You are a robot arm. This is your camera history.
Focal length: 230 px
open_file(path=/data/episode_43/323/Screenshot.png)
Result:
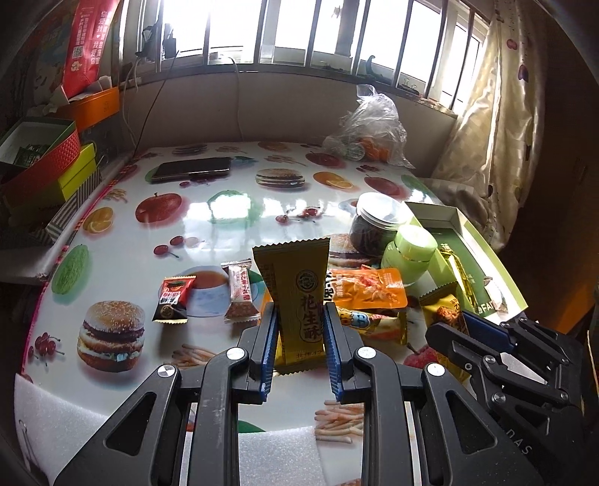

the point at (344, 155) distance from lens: 54.6 centimetres
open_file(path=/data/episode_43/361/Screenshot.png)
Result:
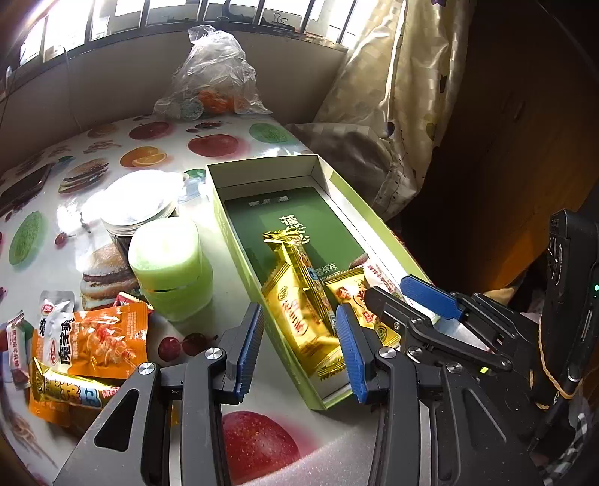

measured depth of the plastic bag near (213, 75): 31.1 centimetres
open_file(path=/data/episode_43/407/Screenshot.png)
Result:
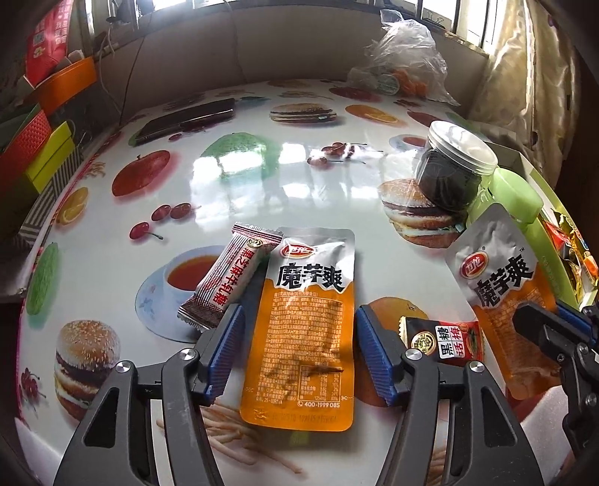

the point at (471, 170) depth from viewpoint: 13.4 centimetres
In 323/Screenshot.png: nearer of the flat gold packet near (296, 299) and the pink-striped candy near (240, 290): the flat gold packet
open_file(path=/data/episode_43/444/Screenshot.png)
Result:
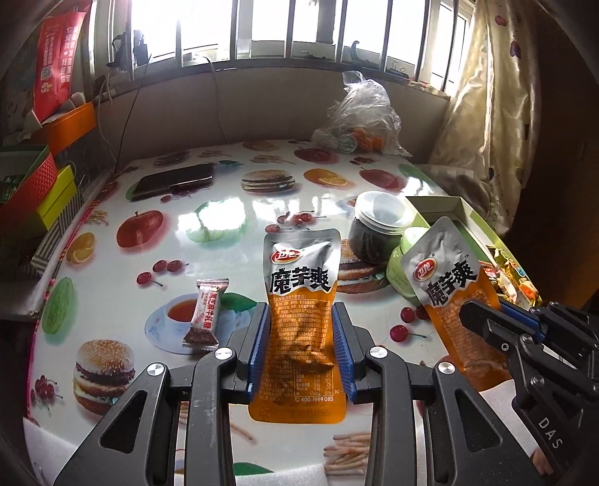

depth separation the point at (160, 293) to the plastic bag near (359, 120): 23.5 centimetres
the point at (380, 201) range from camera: 25.2 centimetres
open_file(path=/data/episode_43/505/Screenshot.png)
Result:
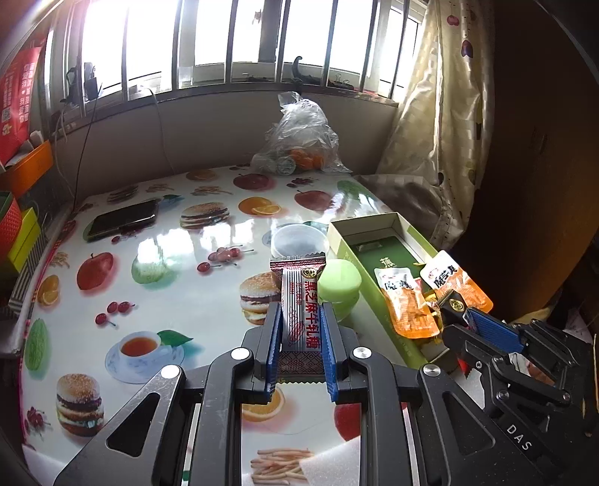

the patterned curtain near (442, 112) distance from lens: 50.3 centimetres
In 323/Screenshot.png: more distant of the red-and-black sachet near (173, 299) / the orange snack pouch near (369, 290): the orange snack pouch
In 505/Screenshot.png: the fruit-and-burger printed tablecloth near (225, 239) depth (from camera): 35.3 centimetres
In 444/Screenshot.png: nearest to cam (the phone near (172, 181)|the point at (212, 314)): the point at (212, 314)
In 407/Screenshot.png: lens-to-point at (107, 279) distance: 13.5 centimetres
